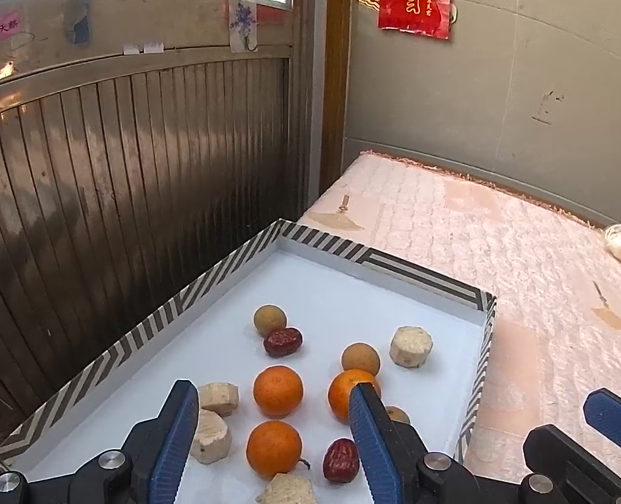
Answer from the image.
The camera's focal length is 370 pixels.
Let me know the depth of the ribbed metal door at (86, 200).
A) 29.7 cm
B) 13.7 cm
A
Which one is less deep in the scene, the point at (437, 94) or the orange at (273, 448)?
A) the point at (437, 94)
B) the orange at (273, 448)
B
What's the front-to-back distance from the point at (227, 114) to the point at (481, 128), relative to the camera?
A) 9.6 cm
B) 15.8 cm
C) 26.1 cm
C
Looking at this photo, would you say the point at (279, 245) is nearer to the camera than the point at (344, 43)?
A) Yes
B) No
A
